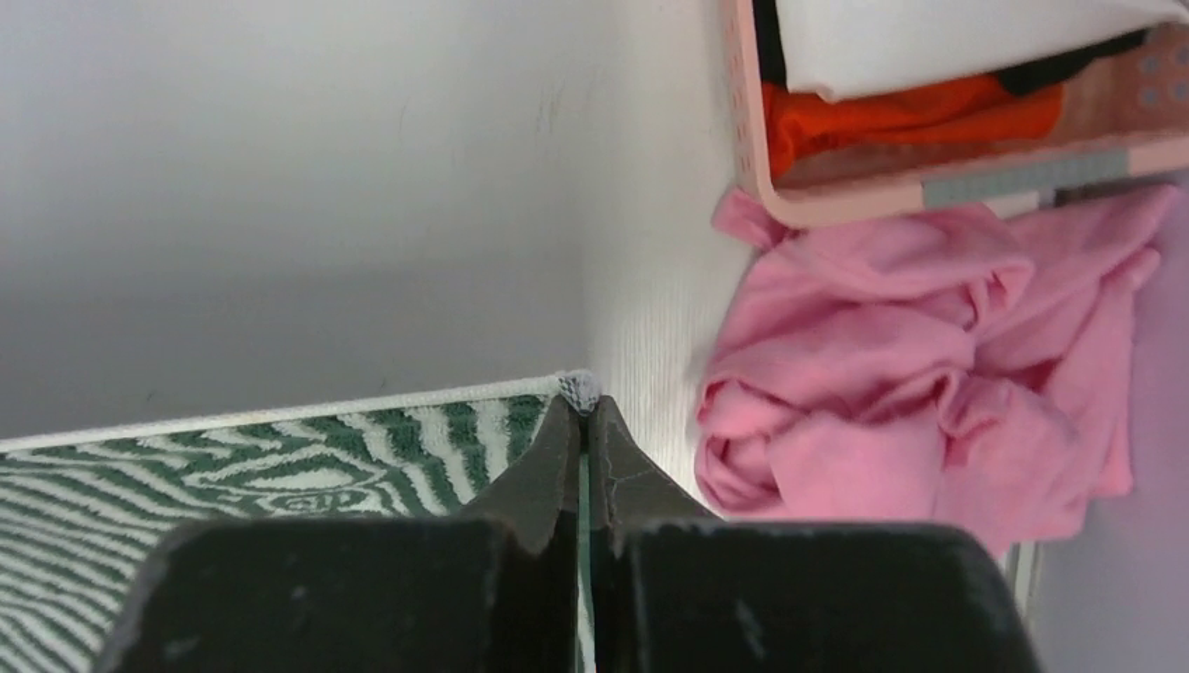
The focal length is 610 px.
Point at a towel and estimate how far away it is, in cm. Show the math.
Pixel: (914, 400)
Edges: (721, 331), (1130, 374)
Size in the image = √((1130 - 721)² + (374 - 331)²) = 411 px
Real size ≈ 21.4 cm
Distance = focal length · real size / size in the image = 610 · 21.4 / 411 = 31.8 cm
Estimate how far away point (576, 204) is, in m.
0.327
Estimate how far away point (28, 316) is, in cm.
34.5
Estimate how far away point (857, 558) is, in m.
0.033
